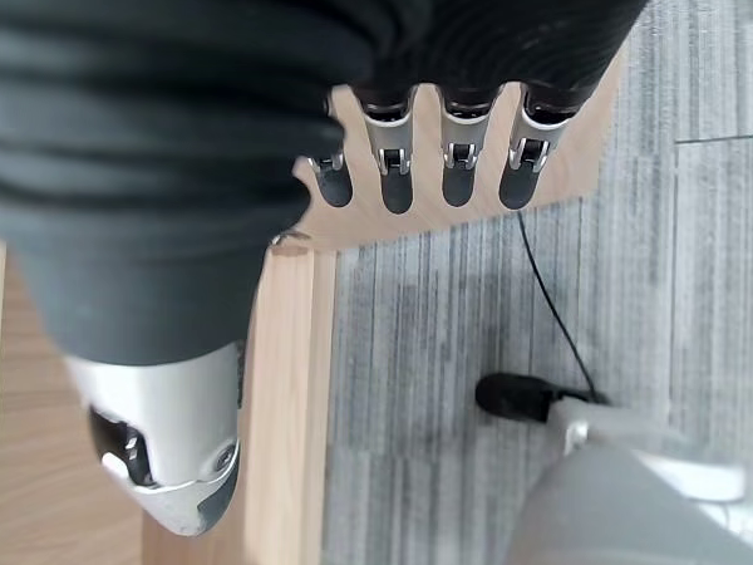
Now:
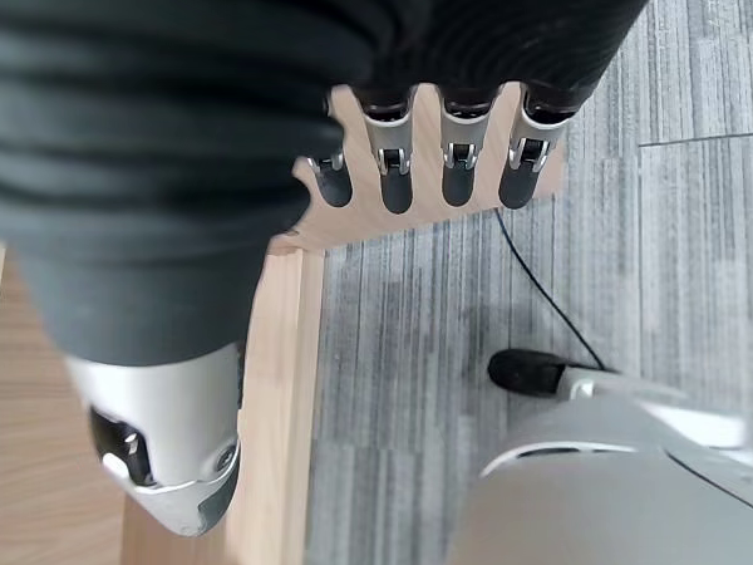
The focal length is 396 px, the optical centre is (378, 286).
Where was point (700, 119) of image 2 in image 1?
[745, 115]
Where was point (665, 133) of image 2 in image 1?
[706, 129]
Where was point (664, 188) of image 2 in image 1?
[702, 191]
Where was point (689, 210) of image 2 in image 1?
[729, 215]
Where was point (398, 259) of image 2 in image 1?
[413, 260]
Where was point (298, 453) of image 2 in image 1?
[312, 459]
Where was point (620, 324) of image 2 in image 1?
[649, 337]
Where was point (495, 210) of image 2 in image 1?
[516, 211]
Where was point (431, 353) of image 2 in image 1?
[448, 361]
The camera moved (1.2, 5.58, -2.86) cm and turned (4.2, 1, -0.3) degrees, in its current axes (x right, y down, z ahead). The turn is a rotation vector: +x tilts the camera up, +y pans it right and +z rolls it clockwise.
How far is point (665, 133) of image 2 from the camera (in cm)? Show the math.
Same point in image 1: (706, 129)
Lens distortion: small
With the camera's turn undone = (706, 129) rotated by (-4.2, -1, 0.3) degrees = (687, 165)
Disparity in y = 165 - 133 = 32 px
Pixels from centre = 165 - 286 = -121 px
Depth = (focal length * move down - pixels from centre * move ahead) / disparity = (396 * 5.58 - (-121) * (-2.86)) / 32 = (2209.68 - 346.06) / 32 = 1863.62 / 32 = 58.2 cm
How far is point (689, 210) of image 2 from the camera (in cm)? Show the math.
Same point in image 1: (729, 215)
Lens distortion: small
With the camera's turn undone = (729, 215) rotated by (-4.2, -1, 0.3) degrees = (714, 247)
Disparity in y = 247 - 210 = 37 px
Pixels from centre = 247 - 286 = -39 px
Depth = (focal length * move down - pixels from centre * move ahead) / disparity = (396 * 5.58 - (-39) * (-2.86)) / 37 = (2209.68 - 111.54) / 37 = 2098.14 / 37 = 56.7 cm
